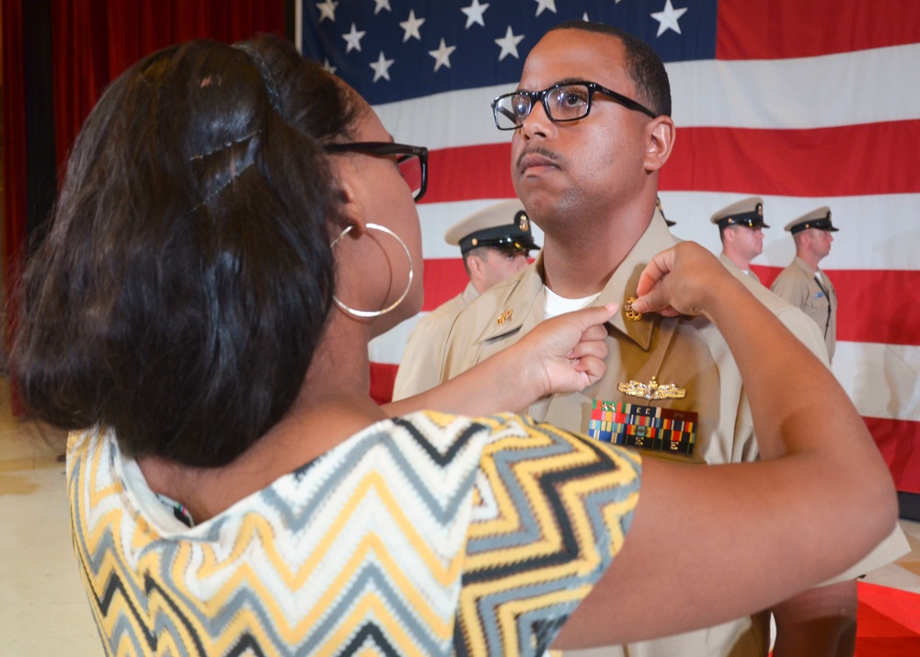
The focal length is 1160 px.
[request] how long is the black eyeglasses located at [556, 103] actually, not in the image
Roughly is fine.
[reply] 17 centimetres
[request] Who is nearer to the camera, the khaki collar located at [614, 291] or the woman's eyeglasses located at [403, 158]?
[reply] The woman's eyeglasses
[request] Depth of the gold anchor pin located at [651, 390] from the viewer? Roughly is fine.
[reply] 117 centimetres
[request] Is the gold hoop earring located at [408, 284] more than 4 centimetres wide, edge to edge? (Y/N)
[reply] Y
